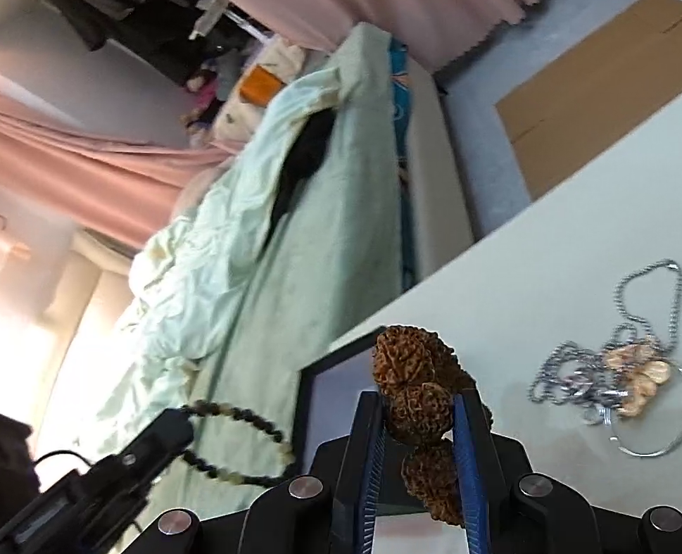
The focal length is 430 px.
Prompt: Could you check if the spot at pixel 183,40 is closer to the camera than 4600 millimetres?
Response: Yes.

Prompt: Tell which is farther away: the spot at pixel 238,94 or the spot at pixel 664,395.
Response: The spot at pixel 238,94.

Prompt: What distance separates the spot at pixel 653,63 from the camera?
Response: 749 millimetres.

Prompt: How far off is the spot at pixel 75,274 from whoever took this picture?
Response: 2266 millimetres.

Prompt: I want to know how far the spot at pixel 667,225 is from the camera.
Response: 194 millimetres.

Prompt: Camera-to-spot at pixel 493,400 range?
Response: 254 millimetres.

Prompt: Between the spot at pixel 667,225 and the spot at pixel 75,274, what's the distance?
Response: 2742 millimetres.

